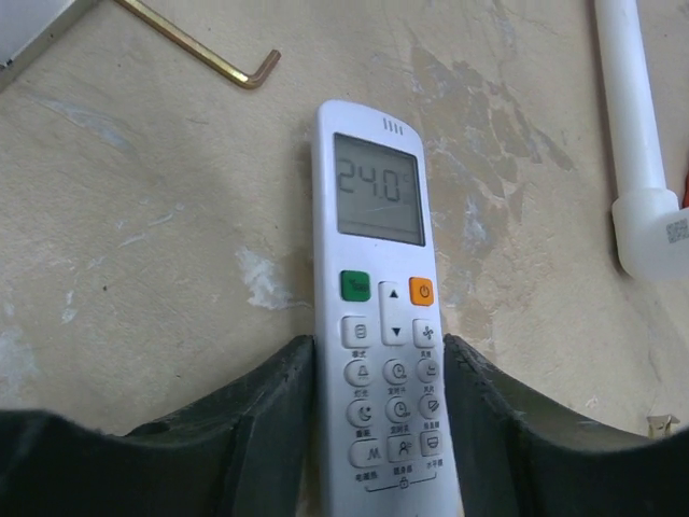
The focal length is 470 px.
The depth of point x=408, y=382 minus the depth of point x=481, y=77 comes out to -10 cm.
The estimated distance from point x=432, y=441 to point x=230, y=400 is 8 cm.
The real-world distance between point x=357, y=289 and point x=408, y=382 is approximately 3 cm.
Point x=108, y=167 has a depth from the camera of 14 cm.
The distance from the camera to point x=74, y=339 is 13 cm.
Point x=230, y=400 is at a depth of 9 cm.
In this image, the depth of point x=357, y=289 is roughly 15 cm.
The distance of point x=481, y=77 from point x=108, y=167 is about 19 cm.
